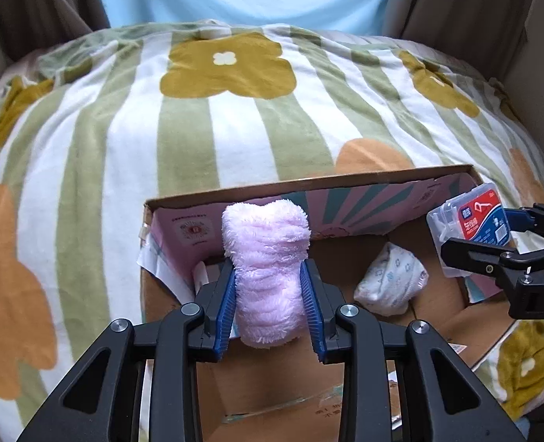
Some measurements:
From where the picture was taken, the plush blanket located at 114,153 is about 9.1 in away.
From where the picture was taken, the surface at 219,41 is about 15.3 in away.
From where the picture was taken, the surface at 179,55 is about 14.7 in away.
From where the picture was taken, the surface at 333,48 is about 17.7 in away.
